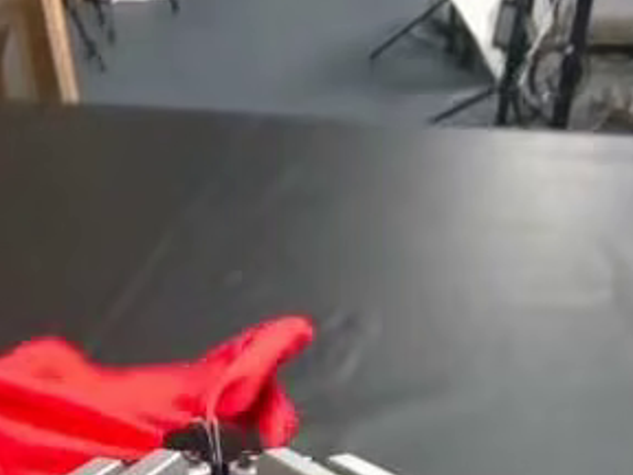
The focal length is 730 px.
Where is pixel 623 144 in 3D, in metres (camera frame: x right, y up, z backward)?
(0.204, 0.063, -0.544)

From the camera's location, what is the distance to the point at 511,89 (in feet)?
7.353

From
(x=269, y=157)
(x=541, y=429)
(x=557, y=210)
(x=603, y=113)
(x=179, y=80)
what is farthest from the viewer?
(x=179, y=80)

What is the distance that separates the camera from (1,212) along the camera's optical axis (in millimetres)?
457

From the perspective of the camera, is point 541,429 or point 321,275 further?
point 321,275

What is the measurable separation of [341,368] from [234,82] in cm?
300.6

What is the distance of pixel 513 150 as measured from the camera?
0.535 meters

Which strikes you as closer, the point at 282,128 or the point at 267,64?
the point at 282,128

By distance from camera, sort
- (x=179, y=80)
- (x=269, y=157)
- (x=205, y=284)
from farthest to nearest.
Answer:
(x=179, y=80), (x=269, y=157), (x=205, y=284)

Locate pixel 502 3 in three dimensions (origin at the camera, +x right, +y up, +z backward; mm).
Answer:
(727, 945, -3157)

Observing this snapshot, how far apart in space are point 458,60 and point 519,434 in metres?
3.220

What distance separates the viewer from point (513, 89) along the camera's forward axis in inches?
88.40

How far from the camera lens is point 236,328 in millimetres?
360

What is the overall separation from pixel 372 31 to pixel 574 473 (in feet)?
12.078

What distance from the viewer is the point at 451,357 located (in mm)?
346

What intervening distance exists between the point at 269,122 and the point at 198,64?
3003 millimetres

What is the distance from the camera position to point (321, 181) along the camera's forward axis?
0.496 m

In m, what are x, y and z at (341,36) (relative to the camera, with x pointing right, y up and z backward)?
(0.107, 1.002, -3.741)

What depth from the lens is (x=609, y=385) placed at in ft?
1.097

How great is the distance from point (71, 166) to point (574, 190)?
340 mm

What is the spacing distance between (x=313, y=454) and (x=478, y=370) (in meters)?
0.091

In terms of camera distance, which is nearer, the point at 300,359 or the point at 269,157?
the point at 300,359

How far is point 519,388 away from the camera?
331 mm
